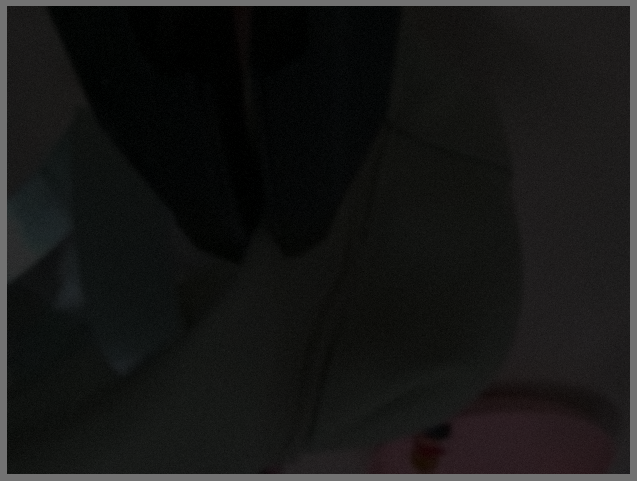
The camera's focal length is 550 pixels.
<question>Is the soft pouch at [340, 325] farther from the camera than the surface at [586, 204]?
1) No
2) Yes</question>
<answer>1)</answer>
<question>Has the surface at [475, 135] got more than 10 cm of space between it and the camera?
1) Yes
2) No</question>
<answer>1)</answer>
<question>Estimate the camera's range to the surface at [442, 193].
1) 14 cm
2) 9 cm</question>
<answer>1)</answer>
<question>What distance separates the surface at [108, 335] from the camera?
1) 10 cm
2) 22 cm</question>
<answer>1)</answer>
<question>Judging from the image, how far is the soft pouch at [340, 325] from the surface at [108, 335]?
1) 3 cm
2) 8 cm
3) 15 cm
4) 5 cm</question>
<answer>4)</answer>
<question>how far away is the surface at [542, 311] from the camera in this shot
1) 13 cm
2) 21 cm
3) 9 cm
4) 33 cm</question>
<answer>4)</answer>
